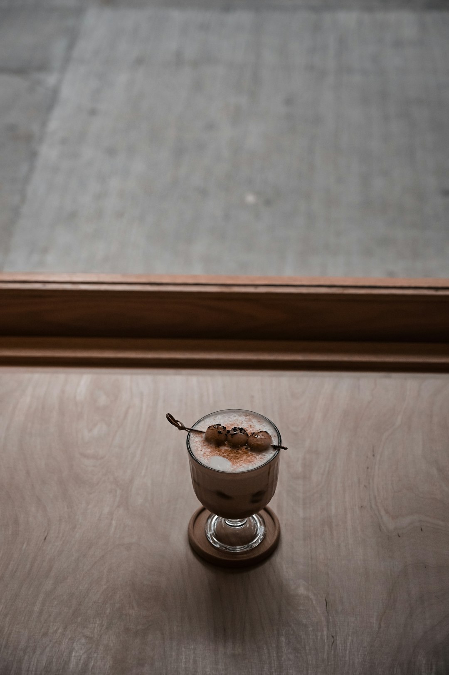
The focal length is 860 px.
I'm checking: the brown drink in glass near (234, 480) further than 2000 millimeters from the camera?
no
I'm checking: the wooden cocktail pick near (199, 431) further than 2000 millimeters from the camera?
no
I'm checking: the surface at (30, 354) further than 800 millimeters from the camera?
yes
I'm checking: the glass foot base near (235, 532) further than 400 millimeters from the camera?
yes
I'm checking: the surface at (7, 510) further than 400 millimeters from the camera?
yes
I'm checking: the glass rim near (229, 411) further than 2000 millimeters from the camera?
no
